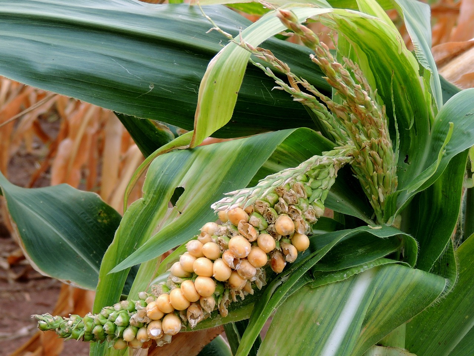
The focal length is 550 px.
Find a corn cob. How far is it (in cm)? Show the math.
Position in the image: (218, 259)
Edges: (62, 337), (351, 159)
Size in pixels = √((351 - 62)² + (337 - 159)²) = 339 px
Physical size ≈ 13.0 cm
Distance from the camera = focal length · physical size / size in pixels = 550 · 13.0 / 339 = 21.1 cm
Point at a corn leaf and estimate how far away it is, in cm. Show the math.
Position in the image: (216, 183)
Edges: (119, 228), (313, 132)
Size in pixels = √((313 - 119)² + (228 - 132)²) = 216 px
Physical size ≈ 10.2 cm
Distance from the camera = focal length · physical size / size in pixels = 550 · 10.2 / 216 = 26.0 cm
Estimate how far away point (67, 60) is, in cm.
30.3
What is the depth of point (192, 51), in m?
0.33
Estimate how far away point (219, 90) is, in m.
0.23
